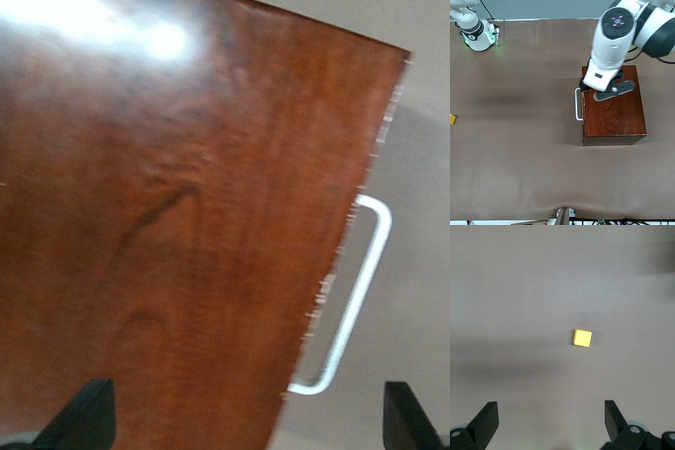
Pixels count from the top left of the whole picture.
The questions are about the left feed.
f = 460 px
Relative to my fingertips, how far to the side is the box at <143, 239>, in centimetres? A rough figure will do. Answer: 8 cm to the left
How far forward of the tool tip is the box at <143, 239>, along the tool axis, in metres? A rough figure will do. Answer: 0.13 m
